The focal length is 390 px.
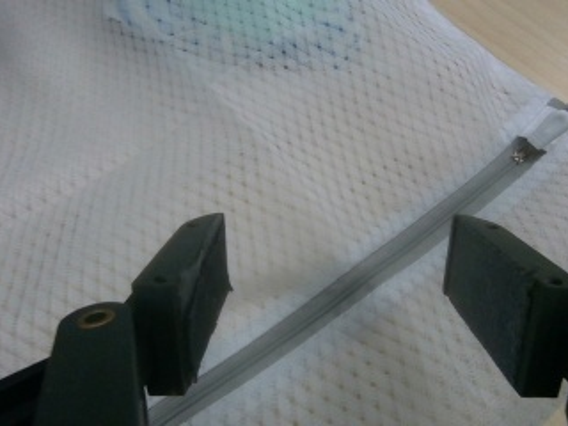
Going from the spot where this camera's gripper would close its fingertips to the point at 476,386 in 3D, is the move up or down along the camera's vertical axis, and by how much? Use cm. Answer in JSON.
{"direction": "down", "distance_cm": 6.1}

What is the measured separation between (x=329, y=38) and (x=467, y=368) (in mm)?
176

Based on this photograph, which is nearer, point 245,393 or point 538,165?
point 245,393

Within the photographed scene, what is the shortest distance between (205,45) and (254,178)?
8.9 cm

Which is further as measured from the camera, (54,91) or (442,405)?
(54,91)

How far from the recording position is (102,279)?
166mm

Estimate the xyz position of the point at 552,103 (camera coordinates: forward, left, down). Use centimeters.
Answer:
(19.9, -14.5, -5.9)

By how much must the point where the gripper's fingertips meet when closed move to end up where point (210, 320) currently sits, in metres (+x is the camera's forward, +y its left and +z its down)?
(-0.022, 0.031, 0.018)

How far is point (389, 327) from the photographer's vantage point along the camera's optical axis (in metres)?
0.15

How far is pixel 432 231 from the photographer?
17.2 centimetres

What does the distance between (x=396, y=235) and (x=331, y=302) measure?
43 mm

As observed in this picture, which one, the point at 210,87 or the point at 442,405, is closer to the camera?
the point at 442,405

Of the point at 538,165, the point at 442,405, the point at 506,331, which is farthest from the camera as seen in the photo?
the point at 538,165

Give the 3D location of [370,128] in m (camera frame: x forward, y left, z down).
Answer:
(0.196, -0.044, -0.043)

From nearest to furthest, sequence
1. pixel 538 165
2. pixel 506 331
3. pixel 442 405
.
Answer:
1. pixel 506 331
2. pixel 442 405
3. pixel 538 165

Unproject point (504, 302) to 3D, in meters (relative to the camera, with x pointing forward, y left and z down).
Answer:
(0.080, -0.047, 0.019)

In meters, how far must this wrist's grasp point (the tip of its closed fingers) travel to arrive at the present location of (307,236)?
0.06

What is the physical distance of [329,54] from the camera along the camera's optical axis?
0.688ft

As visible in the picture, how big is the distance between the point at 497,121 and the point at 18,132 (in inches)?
9.78

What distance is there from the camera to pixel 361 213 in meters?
0.18

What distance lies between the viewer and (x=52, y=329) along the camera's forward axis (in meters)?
0.16

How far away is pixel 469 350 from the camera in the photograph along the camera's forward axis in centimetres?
15.0

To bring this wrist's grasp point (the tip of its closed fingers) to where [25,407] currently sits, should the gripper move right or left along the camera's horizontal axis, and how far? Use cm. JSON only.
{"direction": "left", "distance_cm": 5.6}

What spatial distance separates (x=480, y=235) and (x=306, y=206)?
3.75 inches

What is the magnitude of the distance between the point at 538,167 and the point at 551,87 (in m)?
0.06

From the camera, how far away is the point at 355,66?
20.8 centimetres

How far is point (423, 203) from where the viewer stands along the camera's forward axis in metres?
0.18
